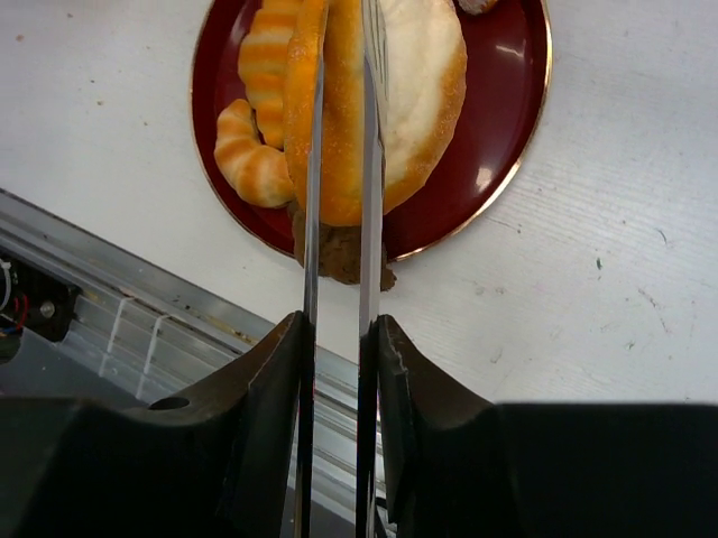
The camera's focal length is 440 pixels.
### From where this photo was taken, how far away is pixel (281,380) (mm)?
97 mm

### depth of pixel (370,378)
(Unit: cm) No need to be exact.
13 cm

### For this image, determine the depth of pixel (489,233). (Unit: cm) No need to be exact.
35 cm

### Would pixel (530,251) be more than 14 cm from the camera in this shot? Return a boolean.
true

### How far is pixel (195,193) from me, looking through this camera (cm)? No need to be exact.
43 cm

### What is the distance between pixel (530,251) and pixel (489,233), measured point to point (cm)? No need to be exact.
3 cm

